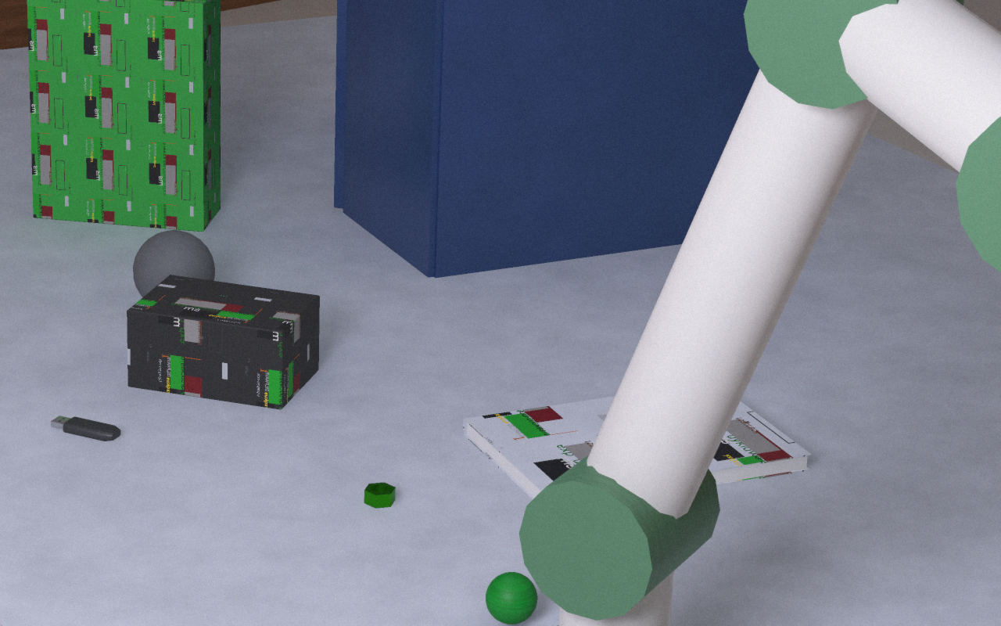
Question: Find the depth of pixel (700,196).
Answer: About 2.3 m from the camera.

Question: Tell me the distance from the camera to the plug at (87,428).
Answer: Close to 1.8 m.

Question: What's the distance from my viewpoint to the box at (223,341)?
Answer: The camera is 1.9 m from the box at (223,341).

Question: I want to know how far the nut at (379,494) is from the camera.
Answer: 1.7 m from the camera.

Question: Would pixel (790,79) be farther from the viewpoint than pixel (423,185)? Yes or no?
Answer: No

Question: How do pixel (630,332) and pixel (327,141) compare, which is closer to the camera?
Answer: The closer one is pixel (630,332).

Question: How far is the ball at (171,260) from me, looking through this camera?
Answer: Close to 2.0 m.

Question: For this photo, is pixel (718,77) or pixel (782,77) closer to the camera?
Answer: Pixel (782,77) is the nearer one.

